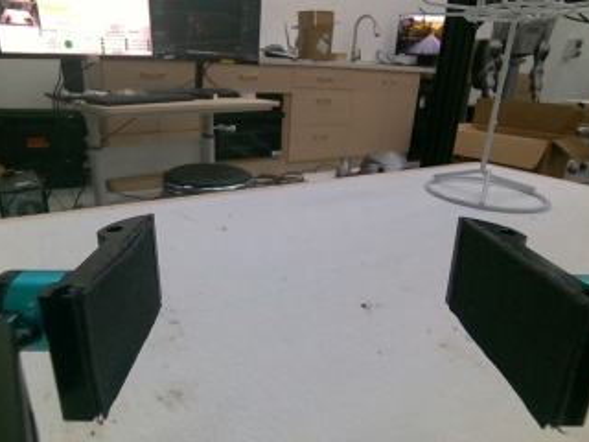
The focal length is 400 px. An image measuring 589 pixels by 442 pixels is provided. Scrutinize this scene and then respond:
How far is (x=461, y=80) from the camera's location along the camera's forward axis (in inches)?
72.80

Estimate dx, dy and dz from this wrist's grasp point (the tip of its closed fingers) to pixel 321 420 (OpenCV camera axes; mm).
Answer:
(9, 75, 50)

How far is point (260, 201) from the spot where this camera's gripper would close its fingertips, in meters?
0.369

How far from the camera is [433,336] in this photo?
9.17 inches

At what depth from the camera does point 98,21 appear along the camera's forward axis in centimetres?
131.3

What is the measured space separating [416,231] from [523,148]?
1.780 metres

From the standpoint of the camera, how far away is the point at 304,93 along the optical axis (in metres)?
2.298

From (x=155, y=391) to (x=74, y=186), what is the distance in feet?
7.810

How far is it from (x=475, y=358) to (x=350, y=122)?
2.458 m

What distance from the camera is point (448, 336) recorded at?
0.234 metres

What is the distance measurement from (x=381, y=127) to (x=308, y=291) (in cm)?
260.8

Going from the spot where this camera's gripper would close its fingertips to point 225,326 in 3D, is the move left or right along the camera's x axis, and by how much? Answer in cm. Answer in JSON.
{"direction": "left", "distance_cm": 4.1}

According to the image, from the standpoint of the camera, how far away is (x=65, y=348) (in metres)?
0.061

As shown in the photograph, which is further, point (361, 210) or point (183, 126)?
point (183, 126)

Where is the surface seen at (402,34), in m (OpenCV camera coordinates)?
(0.823, -1.442, 3.131)

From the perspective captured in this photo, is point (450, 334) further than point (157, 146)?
No

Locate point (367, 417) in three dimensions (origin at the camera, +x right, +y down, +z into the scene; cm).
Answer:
(3.0, 8.2, 16.8)

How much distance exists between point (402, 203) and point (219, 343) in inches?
14.23

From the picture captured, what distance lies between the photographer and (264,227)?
393 mm

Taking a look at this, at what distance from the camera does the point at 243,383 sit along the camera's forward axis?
7.06 inches

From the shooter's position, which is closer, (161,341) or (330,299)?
(161,341)

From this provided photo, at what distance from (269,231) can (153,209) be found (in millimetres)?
132

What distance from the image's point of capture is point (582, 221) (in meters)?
0.489

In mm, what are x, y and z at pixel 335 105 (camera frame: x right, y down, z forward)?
(247, -701, 2452)

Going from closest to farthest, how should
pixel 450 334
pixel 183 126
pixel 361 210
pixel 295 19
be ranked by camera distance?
pixel 450 334 → pixel 361 210 → pixel 183 126 → pixel 295 19

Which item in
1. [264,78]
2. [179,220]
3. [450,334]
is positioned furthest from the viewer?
[264,78]

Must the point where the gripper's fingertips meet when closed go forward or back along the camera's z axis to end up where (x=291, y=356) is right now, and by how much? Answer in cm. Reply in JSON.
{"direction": "forward", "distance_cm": 8.9}
